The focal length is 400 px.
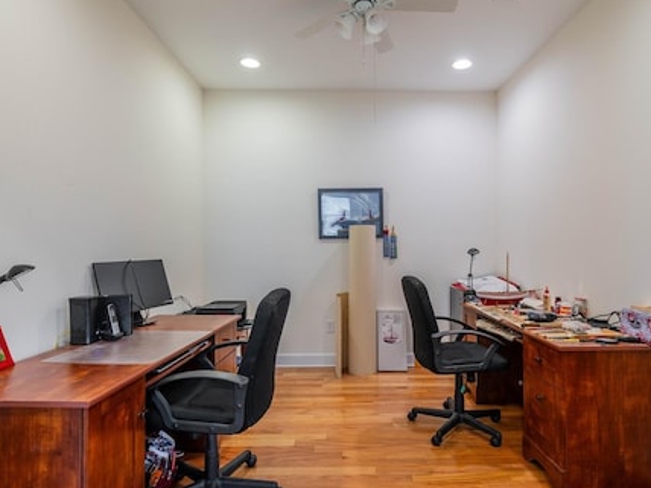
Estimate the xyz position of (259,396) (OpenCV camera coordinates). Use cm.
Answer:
(-31, 72, 195)

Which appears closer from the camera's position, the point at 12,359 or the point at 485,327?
the point at 12,359

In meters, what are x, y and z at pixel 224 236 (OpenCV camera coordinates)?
(-1.07, -0.08, 4.41)

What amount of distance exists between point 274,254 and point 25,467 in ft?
10.1

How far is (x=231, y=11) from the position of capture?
2864mm

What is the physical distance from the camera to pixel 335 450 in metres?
2.57

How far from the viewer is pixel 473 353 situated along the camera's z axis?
2783 millimetres

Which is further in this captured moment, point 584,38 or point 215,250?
point 215,250

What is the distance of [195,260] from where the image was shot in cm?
418

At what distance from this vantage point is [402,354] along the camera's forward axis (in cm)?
406

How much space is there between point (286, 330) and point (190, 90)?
103 inches

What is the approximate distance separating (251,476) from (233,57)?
127 inches

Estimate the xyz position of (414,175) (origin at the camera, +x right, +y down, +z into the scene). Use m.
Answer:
(0.99, -0.75, 4.32)

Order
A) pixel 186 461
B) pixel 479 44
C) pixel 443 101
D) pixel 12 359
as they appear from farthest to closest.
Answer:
pixel 443 101 → pixel 479 44 → pixel 186 461 → pixel 12 359

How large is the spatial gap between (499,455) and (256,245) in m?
2.97

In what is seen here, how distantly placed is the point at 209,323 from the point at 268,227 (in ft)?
5.74

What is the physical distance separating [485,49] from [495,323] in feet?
7.52

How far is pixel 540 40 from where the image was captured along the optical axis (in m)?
3.13

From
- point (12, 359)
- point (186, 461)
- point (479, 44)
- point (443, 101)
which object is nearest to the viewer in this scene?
point (12, 359)

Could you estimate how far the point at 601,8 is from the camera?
2455 mm

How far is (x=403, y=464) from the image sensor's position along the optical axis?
238cm

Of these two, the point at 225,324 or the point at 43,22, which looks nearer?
the point at 43,22

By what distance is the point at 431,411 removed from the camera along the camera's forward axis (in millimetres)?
2852
